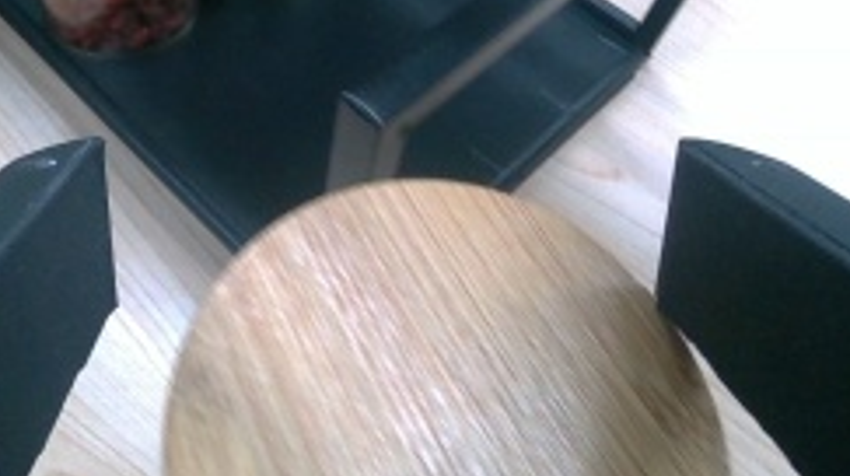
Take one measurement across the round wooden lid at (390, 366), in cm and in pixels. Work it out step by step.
Physical span ≈ 6.3 cm
Edge pixels: (179, 368), (693, 364)
Span in pixels = √((693 − 179)² + (368 − 364)²) = 514 px
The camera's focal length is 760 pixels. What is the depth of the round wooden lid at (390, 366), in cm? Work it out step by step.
Depth = focal length × physical span / span in pixels = 760 × 6.3 / 514 = 9.3 cm
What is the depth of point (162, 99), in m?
0.292
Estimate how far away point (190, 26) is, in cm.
31.3
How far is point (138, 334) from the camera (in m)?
0.251
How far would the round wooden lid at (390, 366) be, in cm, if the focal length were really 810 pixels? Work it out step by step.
Depth = focal length × physical span / span in pixels = 810 × 6.3 / 514 = 9.9 cm
